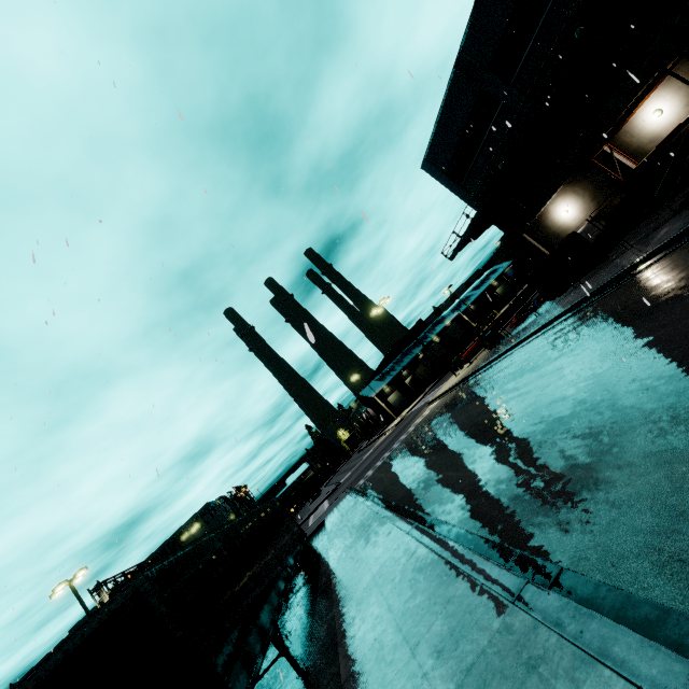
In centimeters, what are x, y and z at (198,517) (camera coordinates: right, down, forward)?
(-3165, 3749, 7475)

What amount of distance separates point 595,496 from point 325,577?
12.6 m

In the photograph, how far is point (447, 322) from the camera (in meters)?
65.5

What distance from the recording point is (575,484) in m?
5.21

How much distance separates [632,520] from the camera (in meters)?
3.87

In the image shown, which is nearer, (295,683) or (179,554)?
(179,554)

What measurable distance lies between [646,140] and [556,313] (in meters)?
11.4

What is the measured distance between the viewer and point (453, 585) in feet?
16.9

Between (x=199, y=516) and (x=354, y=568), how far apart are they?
3095 inches

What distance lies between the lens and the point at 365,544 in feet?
36.2

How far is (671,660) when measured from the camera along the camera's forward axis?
2316 mm

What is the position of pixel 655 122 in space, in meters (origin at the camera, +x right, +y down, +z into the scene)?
(15.89, -11.37, 17.62)

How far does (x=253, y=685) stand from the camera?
20.4 feet

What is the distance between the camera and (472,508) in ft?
24.5

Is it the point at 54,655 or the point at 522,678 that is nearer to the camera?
the point at 522,678

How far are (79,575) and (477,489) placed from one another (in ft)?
101

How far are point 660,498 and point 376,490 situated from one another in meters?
17.1

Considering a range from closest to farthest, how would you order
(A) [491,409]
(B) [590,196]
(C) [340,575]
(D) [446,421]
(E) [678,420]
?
(E) [678,420]
(C) [340,575]
(A) [491,409]
(D) [446,421]
(B) [590,196]

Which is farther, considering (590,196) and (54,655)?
(590,196)

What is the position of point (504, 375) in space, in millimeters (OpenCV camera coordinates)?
(7490, 1438, 16141)

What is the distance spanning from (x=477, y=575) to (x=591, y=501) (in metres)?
1.86

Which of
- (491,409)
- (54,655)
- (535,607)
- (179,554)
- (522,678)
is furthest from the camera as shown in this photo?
(491,409)

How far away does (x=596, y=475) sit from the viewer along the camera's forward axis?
4.98 meters
